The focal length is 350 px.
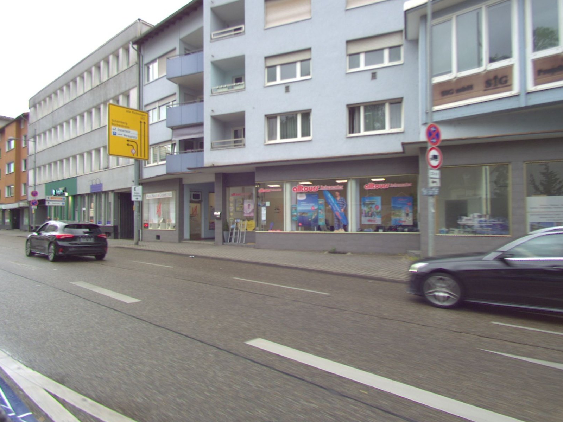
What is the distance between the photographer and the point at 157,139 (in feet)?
73.7

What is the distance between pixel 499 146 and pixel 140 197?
18.0 m

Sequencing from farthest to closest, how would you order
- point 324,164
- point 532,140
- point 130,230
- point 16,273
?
point 130,230 → point 324,164 → point 532,140 → point 16,273

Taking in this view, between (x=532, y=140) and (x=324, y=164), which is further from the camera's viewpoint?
(x=324, y=164)

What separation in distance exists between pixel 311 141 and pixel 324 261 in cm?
592

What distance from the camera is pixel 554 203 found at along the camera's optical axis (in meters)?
11.2

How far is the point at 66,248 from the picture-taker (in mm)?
11018

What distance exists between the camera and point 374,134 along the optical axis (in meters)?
14.9

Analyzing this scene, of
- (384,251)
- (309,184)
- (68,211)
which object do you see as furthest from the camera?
(68,211)

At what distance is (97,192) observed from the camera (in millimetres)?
27391

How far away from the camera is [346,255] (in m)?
14.2

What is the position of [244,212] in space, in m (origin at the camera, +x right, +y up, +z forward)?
(-2.25, -0.08, 21.03)

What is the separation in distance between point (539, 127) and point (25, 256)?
19.2 m

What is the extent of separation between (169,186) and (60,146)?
18270mm

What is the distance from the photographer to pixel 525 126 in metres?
11.5

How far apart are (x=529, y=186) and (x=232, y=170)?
1256 cm

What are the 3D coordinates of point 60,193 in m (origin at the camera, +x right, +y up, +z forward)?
(-20.44, 1.54, 32.07)

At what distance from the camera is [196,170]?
1783 centimetres

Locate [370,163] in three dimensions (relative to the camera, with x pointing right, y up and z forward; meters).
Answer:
(3.78, 1.95, 14.96)

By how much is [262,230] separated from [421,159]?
8.56 m

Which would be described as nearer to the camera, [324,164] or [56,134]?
[324,164]

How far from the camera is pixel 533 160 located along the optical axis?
456 inches

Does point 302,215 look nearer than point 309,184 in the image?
Yes
